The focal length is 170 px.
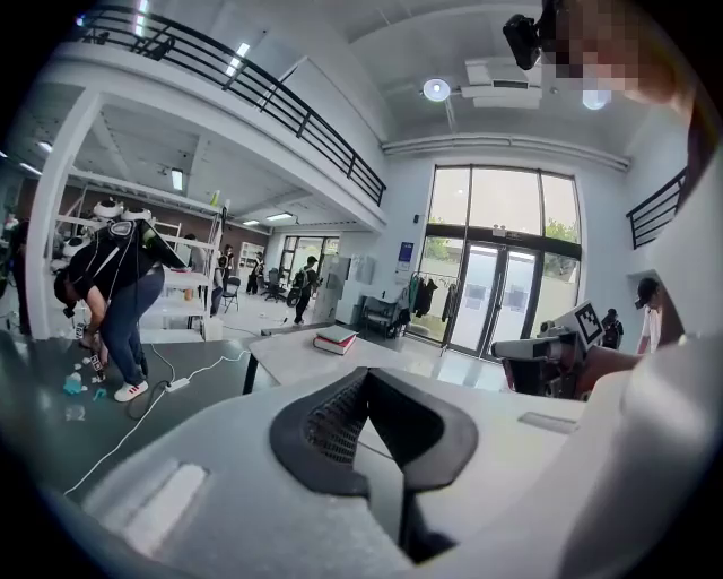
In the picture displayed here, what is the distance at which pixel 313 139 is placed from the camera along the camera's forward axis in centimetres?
227.6

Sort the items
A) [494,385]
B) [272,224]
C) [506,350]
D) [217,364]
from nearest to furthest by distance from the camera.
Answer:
[506,350] < [217,364] < [494,385] < [272,224]

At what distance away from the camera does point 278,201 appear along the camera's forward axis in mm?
3400

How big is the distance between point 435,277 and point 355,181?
274.1cm

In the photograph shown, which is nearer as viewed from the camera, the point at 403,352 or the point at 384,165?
the point at 403,352

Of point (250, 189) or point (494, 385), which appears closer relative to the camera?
point (494, 385)

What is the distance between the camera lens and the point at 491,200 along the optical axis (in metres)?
3.088

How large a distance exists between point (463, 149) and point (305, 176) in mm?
3813

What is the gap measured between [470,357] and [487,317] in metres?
0.931

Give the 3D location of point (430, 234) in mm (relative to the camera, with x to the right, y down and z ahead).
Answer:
(1576, -1198, 3801)

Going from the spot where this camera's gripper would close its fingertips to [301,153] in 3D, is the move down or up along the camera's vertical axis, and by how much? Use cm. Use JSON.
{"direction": "up", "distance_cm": 186.0}

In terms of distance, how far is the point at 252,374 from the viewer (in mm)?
667

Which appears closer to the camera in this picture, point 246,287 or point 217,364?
point 217,364

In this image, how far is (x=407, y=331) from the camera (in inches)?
155.29

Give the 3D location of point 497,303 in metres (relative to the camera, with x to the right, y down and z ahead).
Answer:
(2.753, 0.383, 2.992)

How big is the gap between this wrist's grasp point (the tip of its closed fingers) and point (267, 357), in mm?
684

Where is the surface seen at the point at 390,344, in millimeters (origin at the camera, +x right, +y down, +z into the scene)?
(507, 1160, 3212)

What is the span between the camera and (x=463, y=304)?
3.373 m

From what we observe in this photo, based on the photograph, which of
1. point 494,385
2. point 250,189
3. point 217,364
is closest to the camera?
point 217,364

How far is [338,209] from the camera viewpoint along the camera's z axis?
122.12 inches

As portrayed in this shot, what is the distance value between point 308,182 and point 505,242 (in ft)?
12.741

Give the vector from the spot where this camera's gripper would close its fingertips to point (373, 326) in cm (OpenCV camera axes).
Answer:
(20.1, 90.2, 377.5)

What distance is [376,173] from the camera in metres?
3.962

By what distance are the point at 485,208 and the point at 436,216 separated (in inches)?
45.03

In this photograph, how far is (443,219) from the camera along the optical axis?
3676 mm

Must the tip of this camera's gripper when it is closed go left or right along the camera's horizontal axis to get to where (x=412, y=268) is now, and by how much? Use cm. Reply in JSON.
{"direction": "right", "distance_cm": 108.2}

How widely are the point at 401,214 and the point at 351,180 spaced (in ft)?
4.810
